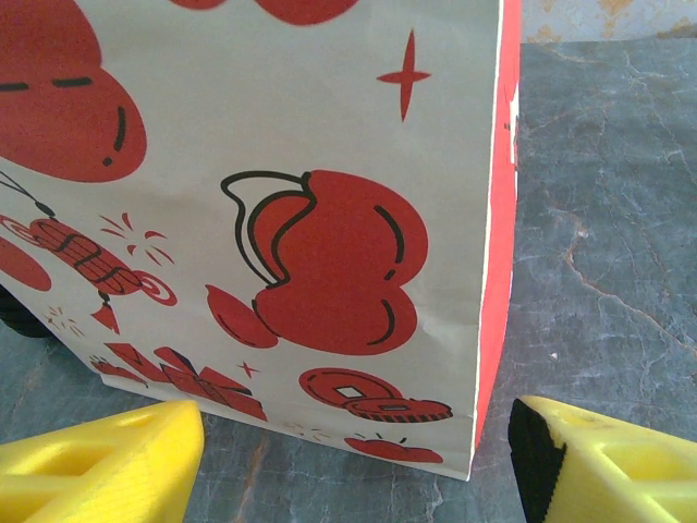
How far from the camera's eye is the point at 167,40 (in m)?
0.074

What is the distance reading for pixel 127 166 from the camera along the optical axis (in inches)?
3.90

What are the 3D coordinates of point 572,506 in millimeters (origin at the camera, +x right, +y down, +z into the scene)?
(37, 39, 68)

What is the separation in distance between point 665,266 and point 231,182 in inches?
10.00

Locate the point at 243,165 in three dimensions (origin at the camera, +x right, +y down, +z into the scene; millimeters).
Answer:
(-21, -20, 89)

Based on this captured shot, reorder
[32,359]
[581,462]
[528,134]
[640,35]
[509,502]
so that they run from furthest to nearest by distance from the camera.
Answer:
[640,35], [528,134], [32,359], [509,502], [581,462]

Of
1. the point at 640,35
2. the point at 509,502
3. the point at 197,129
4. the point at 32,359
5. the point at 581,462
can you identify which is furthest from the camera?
the point at 640,35

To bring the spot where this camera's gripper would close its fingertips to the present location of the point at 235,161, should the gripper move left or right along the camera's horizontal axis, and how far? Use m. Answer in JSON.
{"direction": "left", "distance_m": 0.024}

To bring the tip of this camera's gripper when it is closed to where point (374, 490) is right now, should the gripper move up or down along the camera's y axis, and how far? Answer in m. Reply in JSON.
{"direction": "down", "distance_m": 0.064}

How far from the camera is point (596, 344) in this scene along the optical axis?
8.42 inches

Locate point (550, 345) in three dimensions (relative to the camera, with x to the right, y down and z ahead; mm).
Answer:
(106, 43, 219)

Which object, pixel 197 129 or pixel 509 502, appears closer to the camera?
pixel 197 129

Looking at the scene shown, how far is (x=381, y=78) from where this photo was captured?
6.9 centimetres

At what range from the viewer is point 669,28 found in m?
0.483

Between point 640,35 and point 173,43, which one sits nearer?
point 173,43

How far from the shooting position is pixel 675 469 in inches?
2.56

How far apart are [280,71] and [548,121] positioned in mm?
368

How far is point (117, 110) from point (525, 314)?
0.710 feet

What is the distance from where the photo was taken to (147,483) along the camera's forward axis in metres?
0.074

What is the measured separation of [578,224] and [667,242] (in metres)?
0.048

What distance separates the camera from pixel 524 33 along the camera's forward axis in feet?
1.806

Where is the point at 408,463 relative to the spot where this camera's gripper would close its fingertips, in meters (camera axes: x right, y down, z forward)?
(0.027, 0.053, 0.092)

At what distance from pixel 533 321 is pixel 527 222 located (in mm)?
83

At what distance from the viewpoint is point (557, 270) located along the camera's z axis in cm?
25.2

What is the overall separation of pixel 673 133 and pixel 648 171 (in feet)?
0.196

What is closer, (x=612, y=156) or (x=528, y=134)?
(x=612, y=156)

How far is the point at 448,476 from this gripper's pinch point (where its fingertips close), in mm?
115
